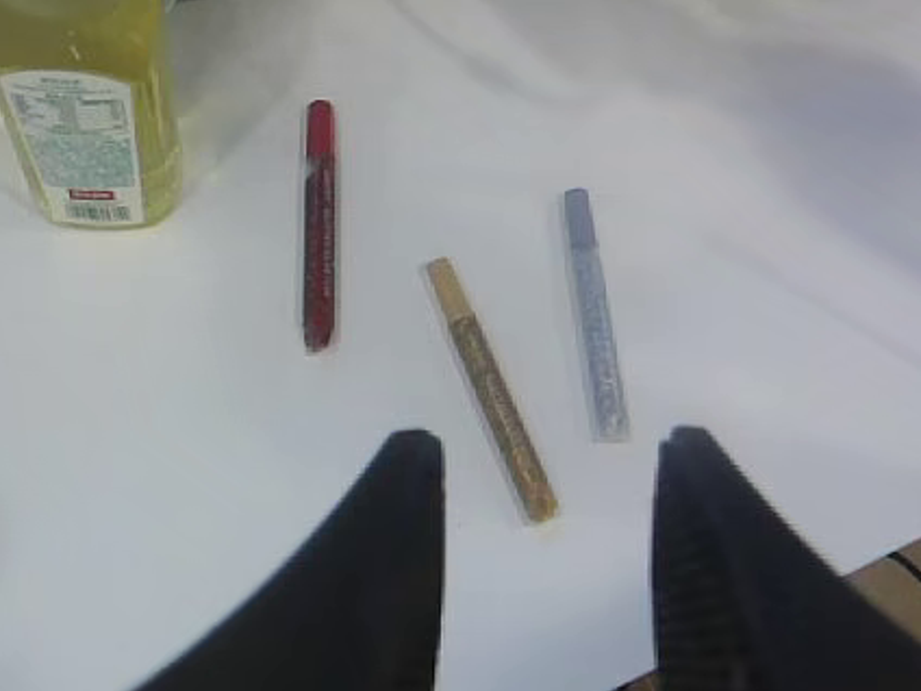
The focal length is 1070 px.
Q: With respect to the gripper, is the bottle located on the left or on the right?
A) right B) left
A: B
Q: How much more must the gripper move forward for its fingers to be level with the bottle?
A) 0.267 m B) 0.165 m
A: A
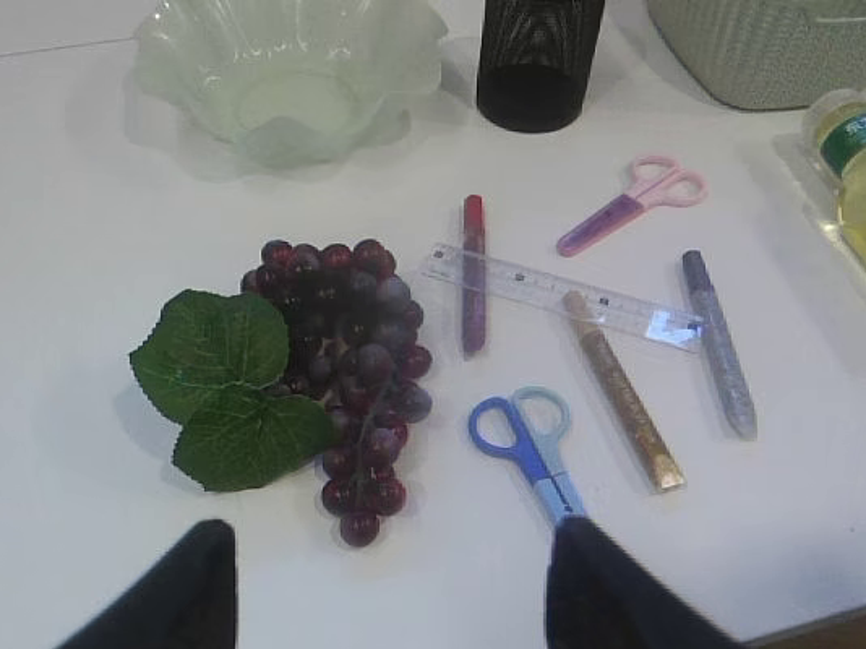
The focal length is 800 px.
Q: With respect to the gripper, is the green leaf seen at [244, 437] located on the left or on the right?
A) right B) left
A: B
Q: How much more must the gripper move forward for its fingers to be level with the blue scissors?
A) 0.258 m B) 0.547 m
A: A
